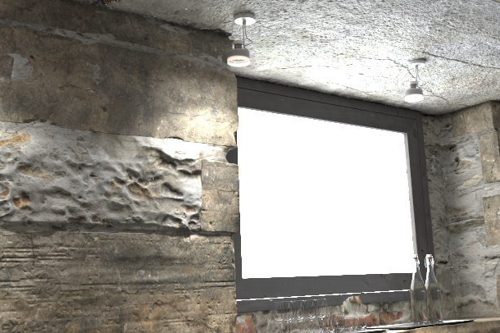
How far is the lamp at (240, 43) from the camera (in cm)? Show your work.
Endpoints: (245, 10), (238, 67)
Real span: about 19.1 cm
Span in pixels = sqrt((245 - 238)^2 + (67 - 10)^2) = 57 px
Focal length: about 730 px
Depth = focal length * real span / span in pixels = 730 * 19.1 / 57 = 244.6 cm
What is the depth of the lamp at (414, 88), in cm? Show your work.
Endpoints: (417, 57), (413, 103)
Real span: about 18.7 cm
Span in pixels = sqrt((417 - 413)^2 + (103 - 57)^2) = 46 px
Depth = focal length * real span / span in pixels = 730 * 18.7 / 46 = 296.8 cm
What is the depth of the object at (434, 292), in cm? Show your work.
Endpoints: (430, 254), (436, 322)
Real span: about 30.3 cm
Span in pixels = sqrt((436 - 430)^2 + (322 - 254)^2) = 68 px
Depth = focal length * real span / span in pixels = 730 * 30.3 / 68 = 325.3 cm
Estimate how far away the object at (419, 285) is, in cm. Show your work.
Endpoints: (415, 254), (420, 324)
Real span: about 30.0 cm
Span in pixels = sqrt((420 - 415)^2 + (324 - 254)^2) = 70 px
Depth = focal length * real span / span in pixels = 730 * 30.0 / 70 = 312.9 cm
